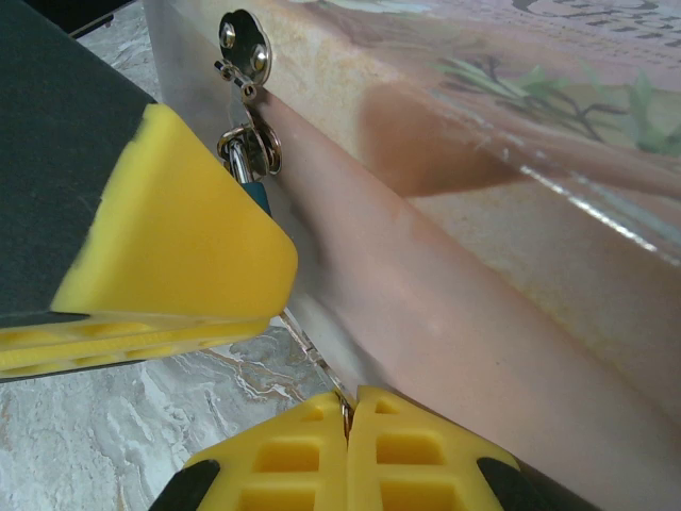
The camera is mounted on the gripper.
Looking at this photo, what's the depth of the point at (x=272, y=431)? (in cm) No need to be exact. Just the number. 7
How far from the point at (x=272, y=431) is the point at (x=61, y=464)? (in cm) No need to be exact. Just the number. 20
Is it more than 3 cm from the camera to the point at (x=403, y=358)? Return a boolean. true
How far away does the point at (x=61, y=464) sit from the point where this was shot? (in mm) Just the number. 204
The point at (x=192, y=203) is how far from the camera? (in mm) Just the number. 67
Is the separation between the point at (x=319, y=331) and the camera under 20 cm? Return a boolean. true
